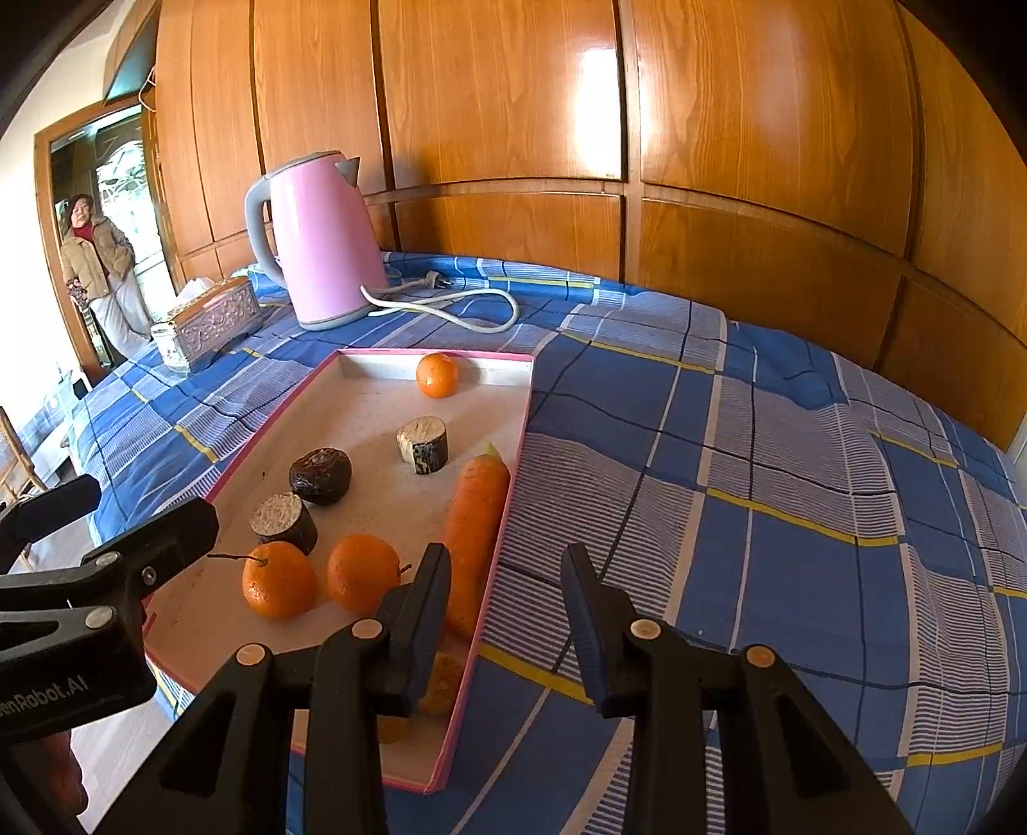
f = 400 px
Question: Would the NumPy slice img[:, img.shape[1] // 2:] include the orange @ (280, 581)?
Answer: No.

Question: A rangefinder aimed at the tangerine @ (436, 372) accidentally measured the orange @ (280, 581) instead. Is the resulting reading for the tangerine @ (436, 372) too high or too low?
Answer: Too low.

Question: If a level laser beam moves upward across the image from its bottom, which of the orange @ (280, 581) or the tangerine @ (436, 372) does it cross first?
Answer: The orange.

Question: An instruction says 'move ___ from the tangerine @ (436, 372) to reach the orange @ (280, 581)' in the camera's view. Which word would make it wrong, right or left?
Answer: Right.

Question: Were the photo printed and hung upside down on a wall, which of the orange @ (280, 581) or the tangerine @ (436, 372) would be seen nearer the floor?
Answer: The tangerine.

